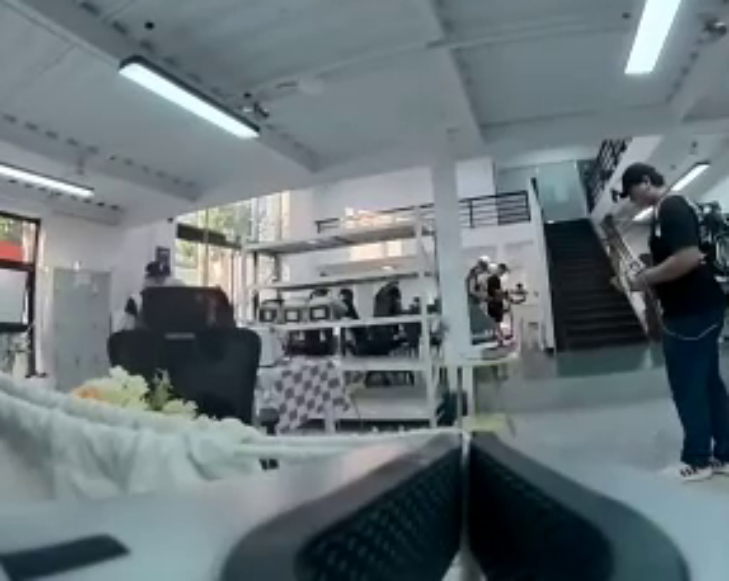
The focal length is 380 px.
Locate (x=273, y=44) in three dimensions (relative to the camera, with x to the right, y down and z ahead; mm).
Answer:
(-709, -1655, 2394)

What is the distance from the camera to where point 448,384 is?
11.769 ft

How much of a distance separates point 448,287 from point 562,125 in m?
1.996

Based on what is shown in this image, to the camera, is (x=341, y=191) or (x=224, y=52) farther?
(x=341, y=191)

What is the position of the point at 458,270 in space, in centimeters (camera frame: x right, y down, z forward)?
(90.5, -19.3, 366.6)

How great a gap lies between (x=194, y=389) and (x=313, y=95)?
2.599 m

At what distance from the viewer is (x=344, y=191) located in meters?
5.053

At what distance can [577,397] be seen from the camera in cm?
323.5

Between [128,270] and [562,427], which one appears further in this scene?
[128,270]

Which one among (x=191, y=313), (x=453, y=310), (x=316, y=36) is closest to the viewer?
(x=191, y=313)

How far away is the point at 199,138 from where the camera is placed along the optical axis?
3.727 m

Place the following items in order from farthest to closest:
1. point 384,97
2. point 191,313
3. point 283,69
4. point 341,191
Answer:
point 341,191
point 384,97
point 283,69
point 191,313

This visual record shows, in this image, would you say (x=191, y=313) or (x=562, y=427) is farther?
(x=562, y=427)

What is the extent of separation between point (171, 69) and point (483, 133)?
9.292 feet

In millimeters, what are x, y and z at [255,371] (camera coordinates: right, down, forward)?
(-398, 293, 1425)

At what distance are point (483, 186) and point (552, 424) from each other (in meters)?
3.144

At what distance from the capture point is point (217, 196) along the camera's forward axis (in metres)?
4.921

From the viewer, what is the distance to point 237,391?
4.621ft

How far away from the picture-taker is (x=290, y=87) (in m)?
2.876

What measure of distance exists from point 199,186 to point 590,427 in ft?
17.197

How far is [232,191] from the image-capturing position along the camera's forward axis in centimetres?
484.1

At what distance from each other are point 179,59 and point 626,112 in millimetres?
3914

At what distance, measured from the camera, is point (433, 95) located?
3000mm
